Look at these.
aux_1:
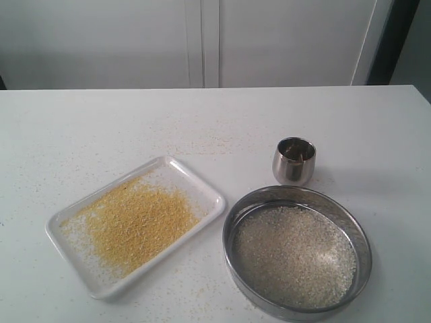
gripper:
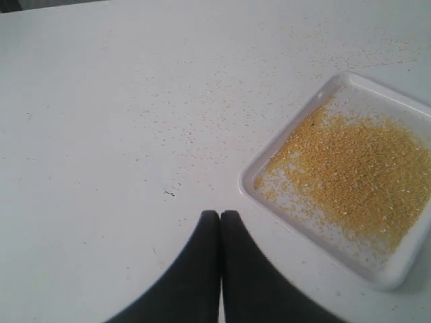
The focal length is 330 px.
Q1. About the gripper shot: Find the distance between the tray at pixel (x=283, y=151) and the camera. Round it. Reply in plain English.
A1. 0.42 m.

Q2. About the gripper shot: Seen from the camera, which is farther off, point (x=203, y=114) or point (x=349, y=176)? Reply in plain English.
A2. Point (x=203, y=114) is farther.

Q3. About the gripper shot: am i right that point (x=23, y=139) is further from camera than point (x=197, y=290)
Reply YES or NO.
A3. YES

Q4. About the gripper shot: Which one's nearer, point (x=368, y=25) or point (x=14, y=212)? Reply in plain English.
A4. point (x=14, y=212)

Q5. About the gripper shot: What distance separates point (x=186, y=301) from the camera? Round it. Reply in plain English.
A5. 0.07 m.

